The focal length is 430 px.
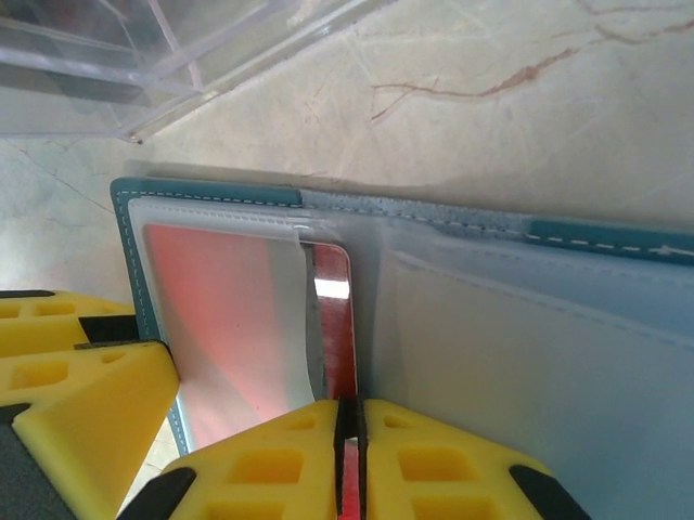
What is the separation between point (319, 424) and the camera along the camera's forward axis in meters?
0.077

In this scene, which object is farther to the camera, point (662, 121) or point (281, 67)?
point (281, 67)

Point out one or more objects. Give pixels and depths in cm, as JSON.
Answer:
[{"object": "card holder", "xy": [607, 241], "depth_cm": 5.9}, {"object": "red credit card", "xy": [338, 325], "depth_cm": 8.5}, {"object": "frosted sleeve", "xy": [228, 314], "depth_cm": 10.1}]

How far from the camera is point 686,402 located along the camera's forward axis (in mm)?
59

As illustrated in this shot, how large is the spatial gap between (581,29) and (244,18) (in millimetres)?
57

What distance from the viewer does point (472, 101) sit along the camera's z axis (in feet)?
0.212

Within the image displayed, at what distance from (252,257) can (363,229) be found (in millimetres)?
27

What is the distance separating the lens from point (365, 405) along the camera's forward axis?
0.276ft

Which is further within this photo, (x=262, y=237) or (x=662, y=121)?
(x=262, y=237)

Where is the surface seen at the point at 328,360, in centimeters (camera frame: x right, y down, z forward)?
(-0.3, 2.1, 8.9)

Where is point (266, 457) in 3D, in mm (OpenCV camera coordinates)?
(-12, 32, 70)

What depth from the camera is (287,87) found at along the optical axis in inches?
3.14

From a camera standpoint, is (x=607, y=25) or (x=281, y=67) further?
(x=281, y=67)

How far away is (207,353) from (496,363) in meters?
0.072

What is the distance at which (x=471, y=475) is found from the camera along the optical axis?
2.47 inches

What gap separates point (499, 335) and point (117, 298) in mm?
124

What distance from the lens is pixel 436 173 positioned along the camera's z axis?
7.2 centimetres

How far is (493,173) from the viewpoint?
67mm
